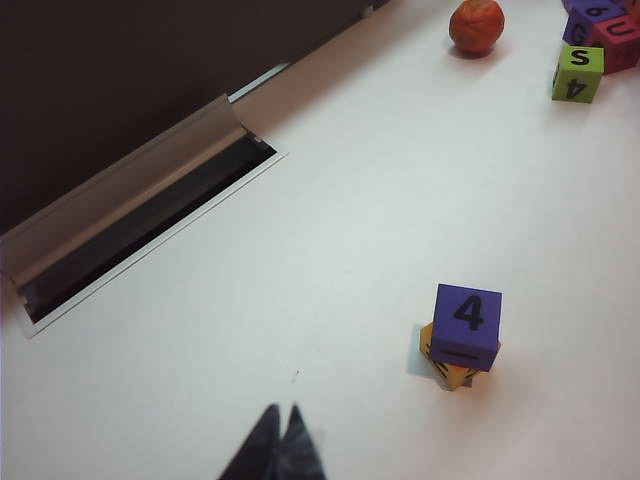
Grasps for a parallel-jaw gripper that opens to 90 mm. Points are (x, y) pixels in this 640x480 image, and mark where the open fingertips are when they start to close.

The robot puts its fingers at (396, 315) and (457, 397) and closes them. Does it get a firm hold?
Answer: No

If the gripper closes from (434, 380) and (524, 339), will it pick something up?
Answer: No

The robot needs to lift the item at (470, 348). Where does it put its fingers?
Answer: [[419, 325], [507, 342]]

